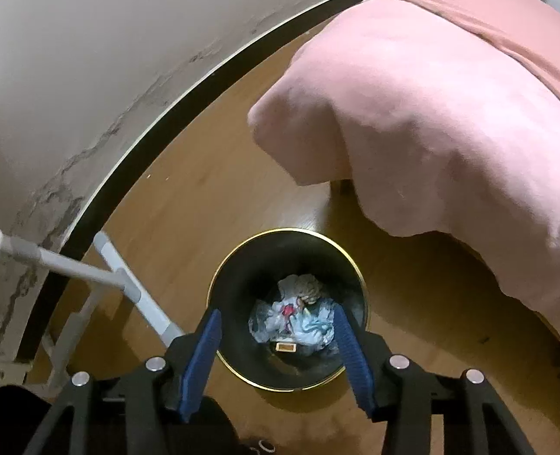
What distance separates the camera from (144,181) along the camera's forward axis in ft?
2.736

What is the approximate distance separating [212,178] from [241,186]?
0.106 meters

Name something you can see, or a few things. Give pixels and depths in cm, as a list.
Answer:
- pink blanket (472, 115): 20.1 cm
- brown wooden floor (199, 206): 74.9 cm
- white rack leg (131, 290): 64.3 cm
- round black bin (288, 306): 56.1 cm

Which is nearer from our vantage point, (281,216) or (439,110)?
(439,110)

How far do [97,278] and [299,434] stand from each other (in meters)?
0.626

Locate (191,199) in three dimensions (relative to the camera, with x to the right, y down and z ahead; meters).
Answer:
(-0.265, -0.086, 0.764)

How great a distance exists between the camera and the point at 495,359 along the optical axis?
45.0 centimetres

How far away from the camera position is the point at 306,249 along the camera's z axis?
471 mm

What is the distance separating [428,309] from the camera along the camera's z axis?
544 millimetres

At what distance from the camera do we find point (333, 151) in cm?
34.4

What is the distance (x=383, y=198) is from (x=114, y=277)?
26.32 inches

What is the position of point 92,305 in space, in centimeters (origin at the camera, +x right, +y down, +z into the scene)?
(-51.6, 20.2, 57.4)

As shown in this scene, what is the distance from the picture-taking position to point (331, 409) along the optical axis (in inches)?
19.84

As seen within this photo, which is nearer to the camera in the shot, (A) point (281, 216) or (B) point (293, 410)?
(B) point (293, 410)

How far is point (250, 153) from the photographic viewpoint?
2.579ft

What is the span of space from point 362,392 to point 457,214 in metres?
0.306

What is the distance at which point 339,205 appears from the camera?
67.9 centimetres

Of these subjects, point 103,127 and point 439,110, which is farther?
point 103,127
